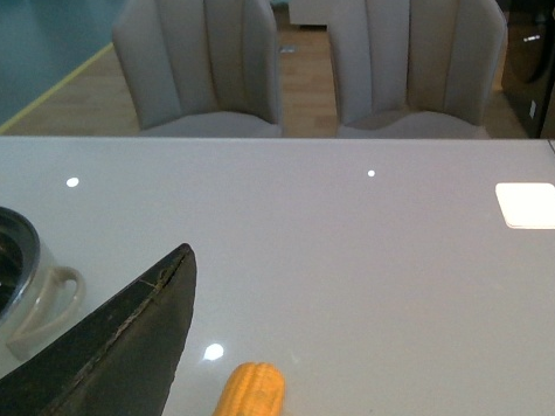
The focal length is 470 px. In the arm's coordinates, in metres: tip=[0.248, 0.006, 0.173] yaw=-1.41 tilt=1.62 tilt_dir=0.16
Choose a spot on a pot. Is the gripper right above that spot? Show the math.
Pot: pixel (27, 297)
Where the gripper would land: below the picture
Offset right in the picture ≈ -0.268 m
Offset up in the picture ≈ 0.193 m
Picture right, in the arm's axes = (cos(yaw), sin(yaw)) = (cos(-1.41), sin(-1.41)) = (0.160, -0.987)
Picture up, in the arm's axes = (-sin(yaw), cos(yaw)) = (0.987, 0.160)
Move = offset right × picture right + offset up × picture up = -0.268 × (0.160, -0.987) + 0.193 × (0.987, 0.160) = (0.148, 0.295) m
Target = tip + move = (0.248, 0.006) + (0.148, 0.295) = (0.396, 0.301) m
Distance to move = √(0.148² + 0.295²) = 0.330 m
Lined up (within 0.02 m)? 0.330 ≥ 0.02, so no
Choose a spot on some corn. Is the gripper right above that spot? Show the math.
Corn: pixel (248, 410)
Where the gripper would land: below the picture
Offset right in the picture ≈ -0.095 m
Offset up in the picture ≈ 0.151 m
Picture right, in the arm's axes = (cos(yaw), sin(yaw)) = (cos(-1.41), sin(-1.41)) = (0.160, -0.987)
Picture up, in the arm's axes = (-sin(yaw), cos(yaw)) = (0.987, 0.160)
Move = offset right × picture right + offset up × picture up = -0.095 × (0.160, -0.987) + 0.151 × (0.987, 0.160) = (0.134, 0.118) m
Target = tip + move = (0.248, 0.006) + (0.134, 0.118) = (0.382, 0.124) m
Distance to move = √(0.134² + 0.118²) = 0.179 m
Lined up (within 0.02 m)? 0.179 ≥ 0.02, so no
